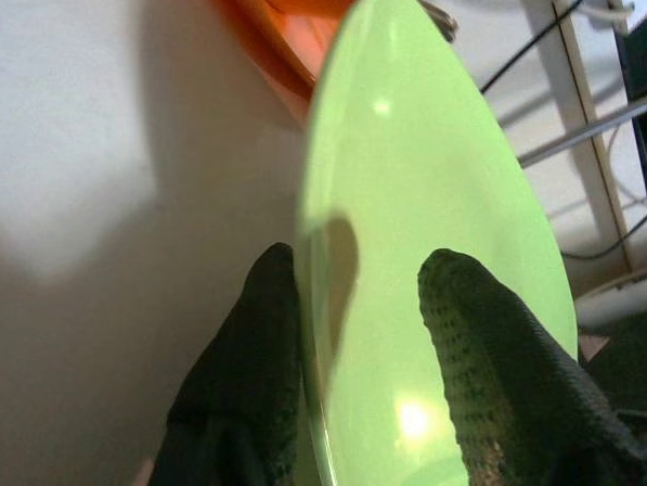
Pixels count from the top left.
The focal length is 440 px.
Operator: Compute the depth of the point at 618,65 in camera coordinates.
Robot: It's roughly 45.6 centimetres from the lens.
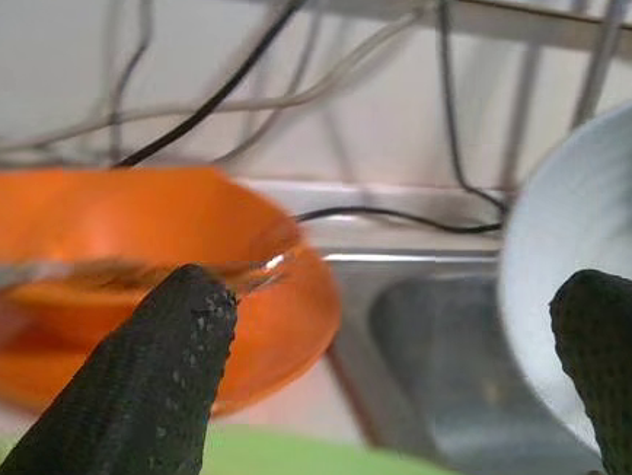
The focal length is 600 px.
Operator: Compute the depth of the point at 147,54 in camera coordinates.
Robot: It's roughly 43.1 centimetres from the lens.
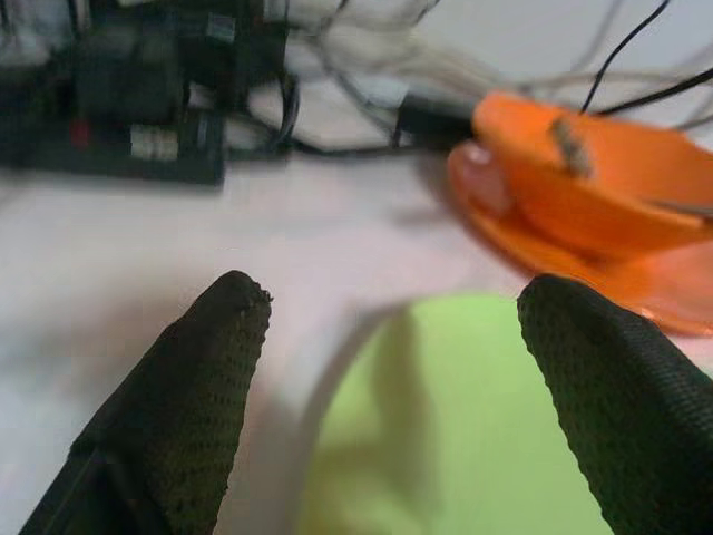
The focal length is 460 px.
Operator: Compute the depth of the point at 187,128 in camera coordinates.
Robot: It's roughly 24.7 centimetres from the lens.
